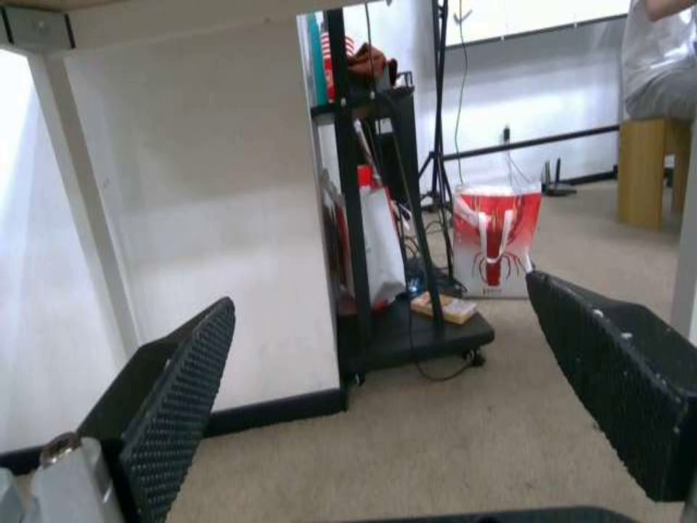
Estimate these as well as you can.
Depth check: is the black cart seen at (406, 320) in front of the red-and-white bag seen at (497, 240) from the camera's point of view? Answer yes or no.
Yes
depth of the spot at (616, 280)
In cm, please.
~130.6 cm
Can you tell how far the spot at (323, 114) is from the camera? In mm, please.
~913 mm
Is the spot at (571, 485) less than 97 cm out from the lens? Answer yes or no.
Yes
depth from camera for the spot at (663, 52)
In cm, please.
~164.0 cm
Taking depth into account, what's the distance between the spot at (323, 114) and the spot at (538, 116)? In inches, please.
~101.8 in
